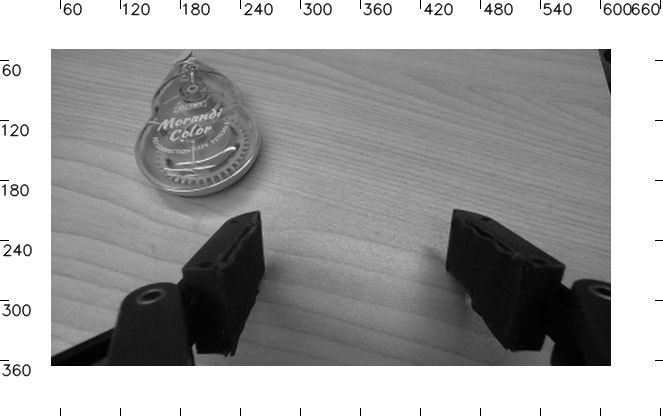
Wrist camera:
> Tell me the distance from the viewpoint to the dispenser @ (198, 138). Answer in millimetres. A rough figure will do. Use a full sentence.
The distance from the camera to the dispenser @ (198, 138) is 117 millimetres.
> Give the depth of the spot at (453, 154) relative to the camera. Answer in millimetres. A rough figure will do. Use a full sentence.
The spot at (453, 154) lies at roughly 135 millimetres from the camera.
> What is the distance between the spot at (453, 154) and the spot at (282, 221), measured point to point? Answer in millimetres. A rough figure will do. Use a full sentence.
The distance separating the spot at (453, 154) and the spot at (282, 221) is roughly 85 millimetres.
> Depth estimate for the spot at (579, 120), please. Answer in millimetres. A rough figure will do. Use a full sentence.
Looking through the camera, the spot at (579, 120) is about 146 millimetres away.
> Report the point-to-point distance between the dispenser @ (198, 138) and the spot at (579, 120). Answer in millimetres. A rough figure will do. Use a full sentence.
Taking depth into account, the dispenser @ (198, 138) and the spot at (579, 120) are 185 millimetres apart.
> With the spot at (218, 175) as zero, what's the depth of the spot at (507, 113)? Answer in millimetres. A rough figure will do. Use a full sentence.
The camera's distance to the spot at (507, 113) is greater than its distance to the spot at (218, 175) by 30 millimetres.
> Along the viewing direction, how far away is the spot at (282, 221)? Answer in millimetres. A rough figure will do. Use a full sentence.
By my estimate, the spot at (282, 221) is 117 millimetres from the camera.
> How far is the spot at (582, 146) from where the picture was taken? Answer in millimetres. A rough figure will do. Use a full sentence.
From the lens, the spot at (582, 146) is about 137 millimetres away.
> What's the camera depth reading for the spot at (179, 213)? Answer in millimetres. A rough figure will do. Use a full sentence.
Relative to the camera, the spot at (179, 213) sits at a depth of 118 millimetres.
